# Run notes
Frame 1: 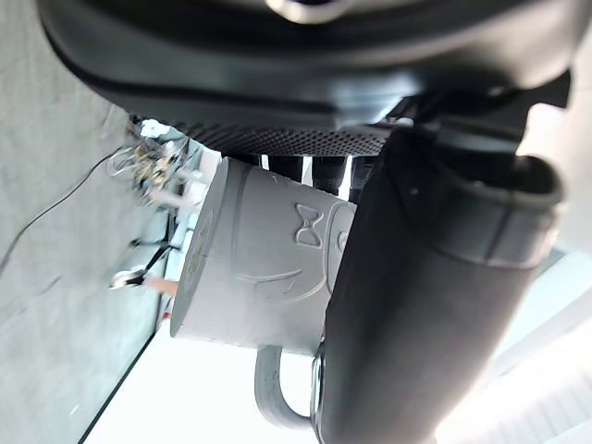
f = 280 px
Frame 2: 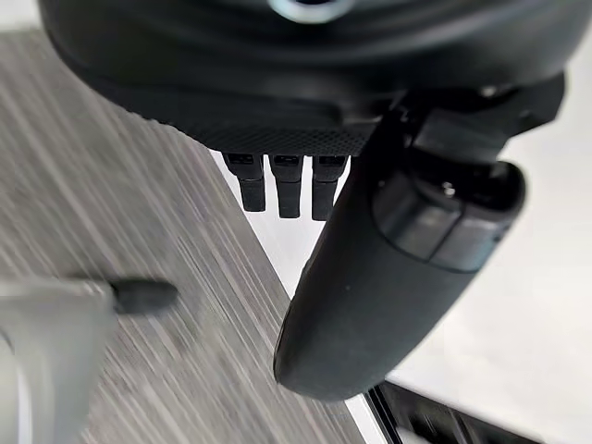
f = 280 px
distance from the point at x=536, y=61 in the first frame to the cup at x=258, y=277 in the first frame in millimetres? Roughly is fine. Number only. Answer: 80
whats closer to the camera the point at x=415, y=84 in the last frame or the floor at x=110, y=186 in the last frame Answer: point at x=415, y=84 in the last frame
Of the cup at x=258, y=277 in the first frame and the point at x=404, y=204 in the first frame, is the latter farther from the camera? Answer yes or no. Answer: No
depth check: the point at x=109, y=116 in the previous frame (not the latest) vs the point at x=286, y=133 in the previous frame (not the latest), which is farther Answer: point at x=109, y=116 in the previous frame (not the latest)
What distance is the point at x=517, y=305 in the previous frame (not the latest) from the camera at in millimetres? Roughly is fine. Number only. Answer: 49
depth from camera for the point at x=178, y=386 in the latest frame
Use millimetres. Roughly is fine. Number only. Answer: 548
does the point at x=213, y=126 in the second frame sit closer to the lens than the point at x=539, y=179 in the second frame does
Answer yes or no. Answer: Yes
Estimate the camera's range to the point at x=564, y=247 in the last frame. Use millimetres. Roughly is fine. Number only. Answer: 214
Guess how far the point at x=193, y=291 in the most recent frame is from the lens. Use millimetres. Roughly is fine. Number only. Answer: 580
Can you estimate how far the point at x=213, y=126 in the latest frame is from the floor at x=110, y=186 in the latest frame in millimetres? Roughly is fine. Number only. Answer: 583
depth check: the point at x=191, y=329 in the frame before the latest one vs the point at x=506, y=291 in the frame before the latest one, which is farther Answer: point at x=191, y=329 in the frame before the latest one
